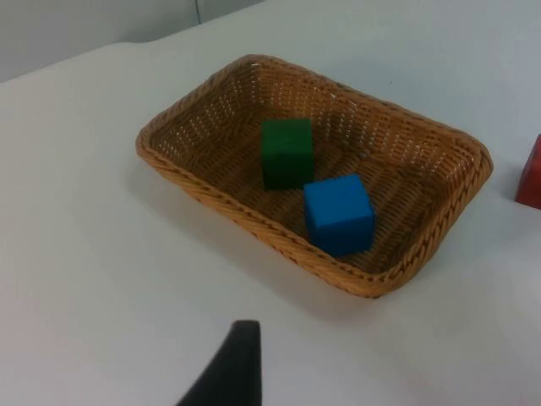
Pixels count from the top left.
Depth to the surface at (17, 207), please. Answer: About 54.1 centimeters
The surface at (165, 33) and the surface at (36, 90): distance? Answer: About 20.1 centimeters
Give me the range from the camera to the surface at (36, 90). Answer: About 67.0 centimeters
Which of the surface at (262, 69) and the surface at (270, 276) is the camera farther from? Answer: The surface at (262, 69)
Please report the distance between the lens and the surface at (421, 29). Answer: About 71.1 centimeters
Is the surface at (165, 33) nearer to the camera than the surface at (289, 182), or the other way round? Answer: The surface at (289, 182)
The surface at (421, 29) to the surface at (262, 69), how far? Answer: About 26.8 centimeters
